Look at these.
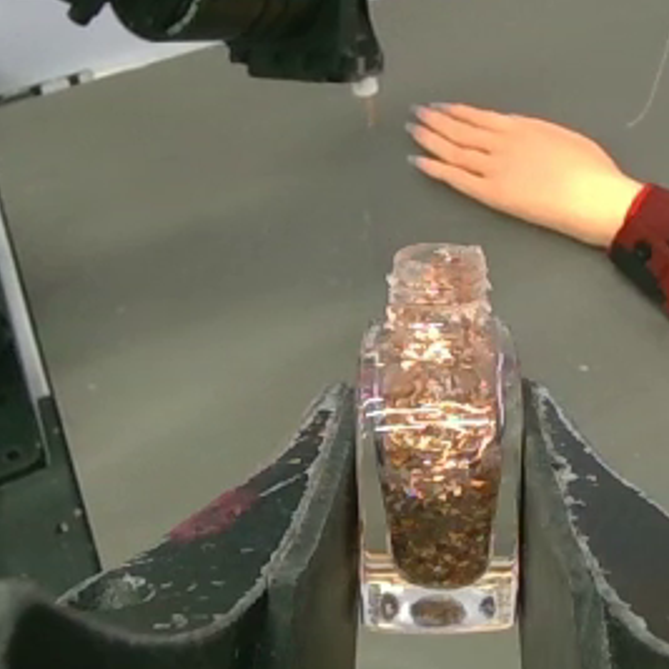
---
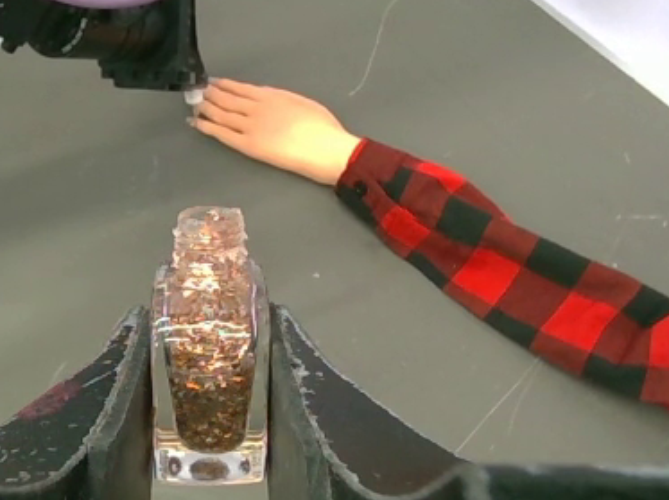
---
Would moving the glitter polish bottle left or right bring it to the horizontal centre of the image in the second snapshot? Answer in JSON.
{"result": "right"}
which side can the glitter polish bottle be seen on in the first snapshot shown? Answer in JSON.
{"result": "right"}
